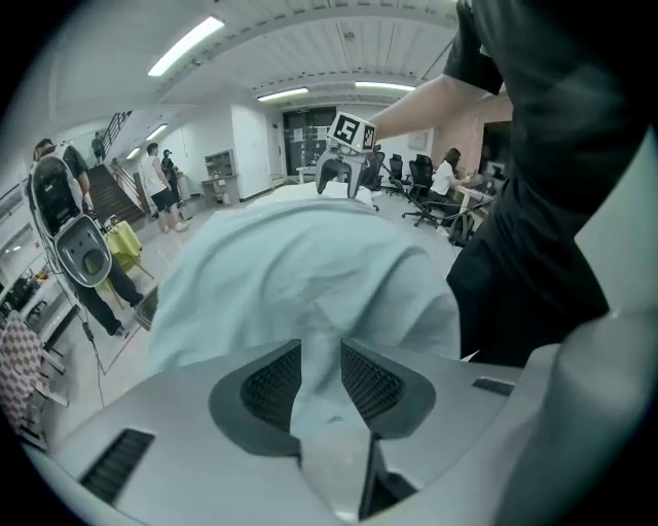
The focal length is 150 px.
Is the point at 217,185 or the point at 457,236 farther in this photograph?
the point at 217,185

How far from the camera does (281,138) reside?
445.9 centimetres

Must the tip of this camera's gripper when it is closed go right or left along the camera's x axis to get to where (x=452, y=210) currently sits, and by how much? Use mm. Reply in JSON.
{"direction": "right", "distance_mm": 1906}

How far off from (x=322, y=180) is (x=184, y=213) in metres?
4.16

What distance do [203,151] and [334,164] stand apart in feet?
15.60

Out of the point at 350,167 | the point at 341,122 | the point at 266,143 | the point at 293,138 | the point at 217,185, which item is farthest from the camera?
the point at 293,138

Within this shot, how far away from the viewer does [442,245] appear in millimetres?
1836

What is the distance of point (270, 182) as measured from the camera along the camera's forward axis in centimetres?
449.7

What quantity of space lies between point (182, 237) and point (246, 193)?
6.845ft

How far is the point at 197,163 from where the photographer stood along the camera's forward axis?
300.6 centimetres

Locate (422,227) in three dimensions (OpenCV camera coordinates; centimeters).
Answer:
(158.1, -58.8, 226.0)

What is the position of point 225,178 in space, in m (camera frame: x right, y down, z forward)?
(-2.296, -1.972, 2.951)

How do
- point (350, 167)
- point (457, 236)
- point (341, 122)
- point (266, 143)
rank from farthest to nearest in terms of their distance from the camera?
point (266, 143) > point (457, 236) > point (350, 167) > point (341, 122)

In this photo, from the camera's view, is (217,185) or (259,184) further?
(259,184)

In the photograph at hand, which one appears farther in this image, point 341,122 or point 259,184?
point 259,184

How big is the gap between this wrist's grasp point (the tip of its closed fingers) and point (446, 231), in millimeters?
2678

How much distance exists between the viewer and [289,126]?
4.41 meters

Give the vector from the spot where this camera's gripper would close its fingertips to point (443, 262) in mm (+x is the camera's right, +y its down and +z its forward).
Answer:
(1379, -64, 1450)

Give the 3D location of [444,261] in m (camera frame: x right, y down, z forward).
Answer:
(1.415, -0.023, 1.573)

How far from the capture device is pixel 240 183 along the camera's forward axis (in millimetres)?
3279

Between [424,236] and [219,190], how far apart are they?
4427mm

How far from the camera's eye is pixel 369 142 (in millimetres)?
293

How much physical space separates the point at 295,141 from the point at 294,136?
195 mm

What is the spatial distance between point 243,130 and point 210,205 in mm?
2099

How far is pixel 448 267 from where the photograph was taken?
1.49 metres

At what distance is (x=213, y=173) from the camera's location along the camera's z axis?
121.99 inches
